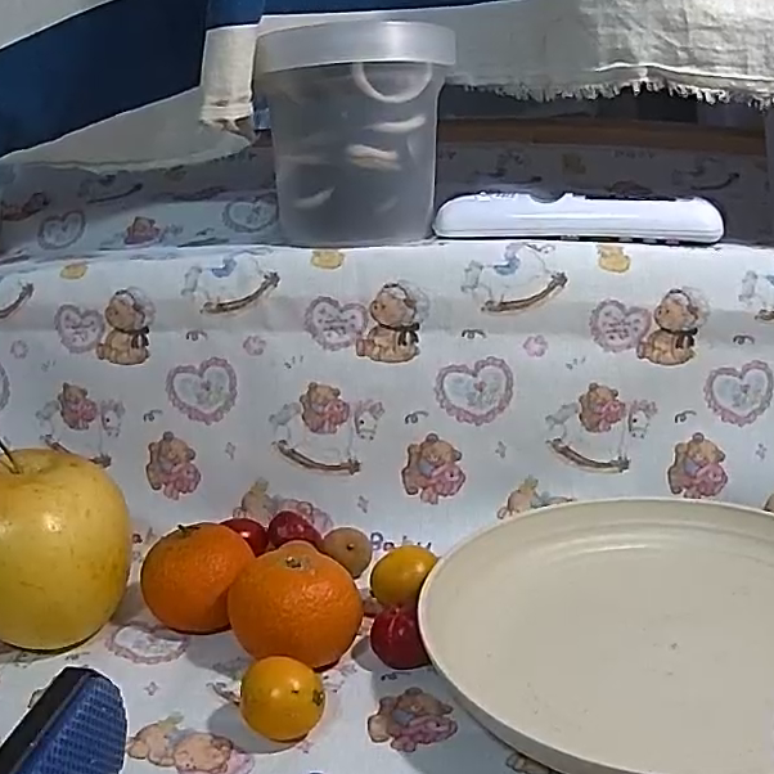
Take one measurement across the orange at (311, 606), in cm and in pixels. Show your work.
Actual size ≈ 5.1 cm
Edges: (228, 593), (362, 614)
Size in the image = √((362 − 228)² + (614 − 593)²) = 136 px
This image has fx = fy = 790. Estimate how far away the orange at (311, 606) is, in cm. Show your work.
Depth = focal length × actual size / size in the image = 790 × 5.1 / 136 = 29.6 cm
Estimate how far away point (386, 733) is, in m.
0.253
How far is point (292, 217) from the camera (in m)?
0.371
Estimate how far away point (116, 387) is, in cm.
37.0
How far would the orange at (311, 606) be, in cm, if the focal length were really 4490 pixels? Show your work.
Depth = focal length × actual size / size in the image = 4490 × 5.1 / 136 = 168.4 cm
